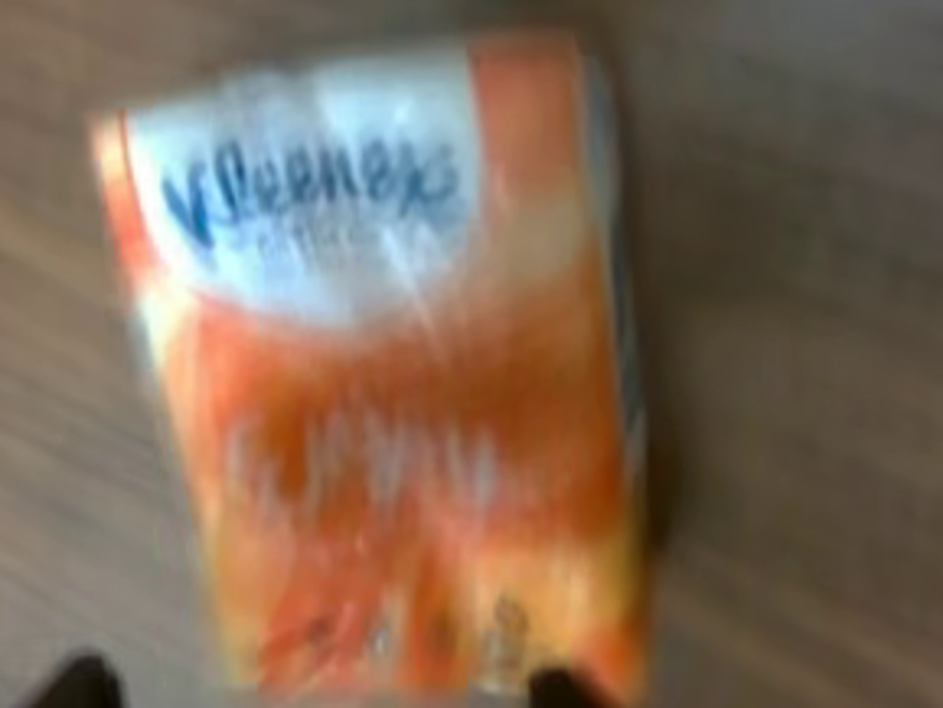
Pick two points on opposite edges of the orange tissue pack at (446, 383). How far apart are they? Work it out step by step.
Real span ≈ 5.1 cm
Edges: (169, 427), (634, 355)
Apparent span = √((634 − 169)² + (427 − 355)²) = 471 px
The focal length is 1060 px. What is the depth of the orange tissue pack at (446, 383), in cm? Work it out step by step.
Depth = focal length × real span / apparent span = 1060 × 5.1 / 471 = 11.5 cm
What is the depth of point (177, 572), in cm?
15.7
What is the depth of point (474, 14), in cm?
12.8
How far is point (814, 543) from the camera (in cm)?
13.5
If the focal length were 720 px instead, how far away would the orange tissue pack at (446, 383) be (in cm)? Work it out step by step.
Depth = focal length × real span / apparent span = 720 × 5.1 / 471 = 7.8 cm
